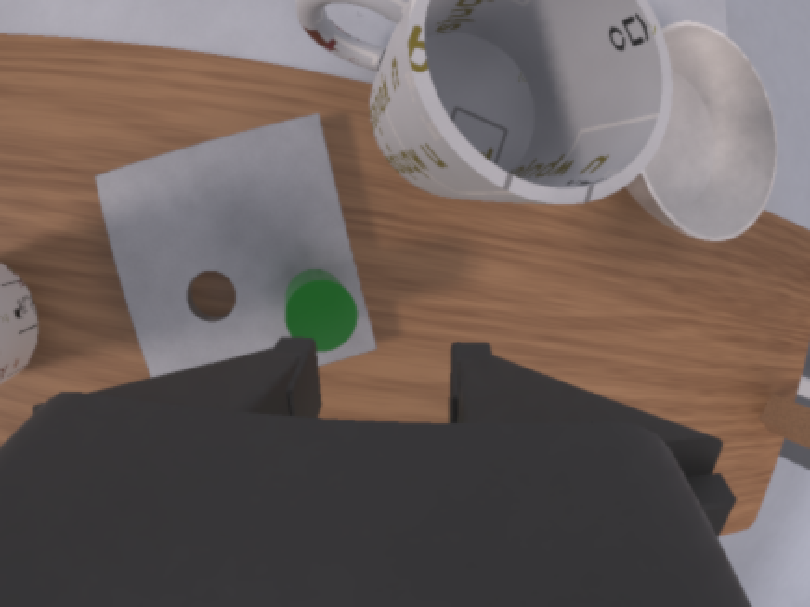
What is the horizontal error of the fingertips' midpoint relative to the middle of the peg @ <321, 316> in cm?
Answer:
0.7 cm
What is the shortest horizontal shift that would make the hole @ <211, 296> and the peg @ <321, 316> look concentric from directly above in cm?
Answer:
4.2 cm
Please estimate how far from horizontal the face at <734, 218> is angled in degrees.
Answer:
76 deg
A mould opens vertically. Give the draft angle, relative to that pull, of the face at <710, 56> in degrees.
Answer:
19 deg
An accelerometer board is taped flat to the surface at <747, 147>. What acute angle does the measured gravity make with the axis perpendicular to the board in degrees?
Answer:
70 deg
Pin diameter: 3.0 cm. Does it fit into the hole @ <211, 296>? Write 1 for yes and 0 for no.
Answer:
0
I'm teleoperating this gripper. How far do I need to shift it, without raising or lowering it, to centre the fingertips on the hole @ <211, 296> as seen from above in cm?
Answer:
4.9 cm
